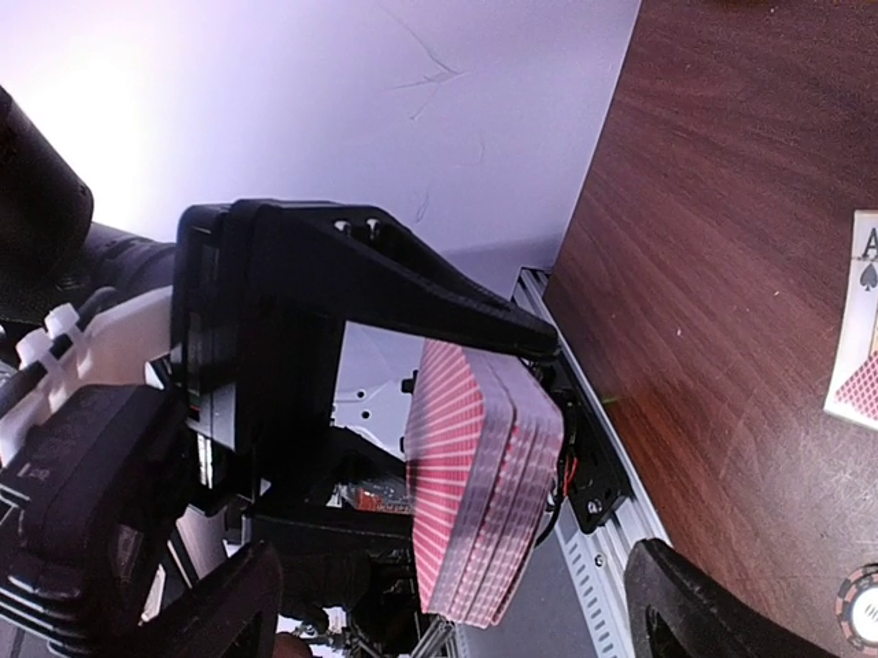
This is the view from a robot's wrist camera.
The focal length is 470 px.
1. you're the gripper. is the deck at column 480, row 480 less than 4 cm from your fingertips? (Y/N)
Y.
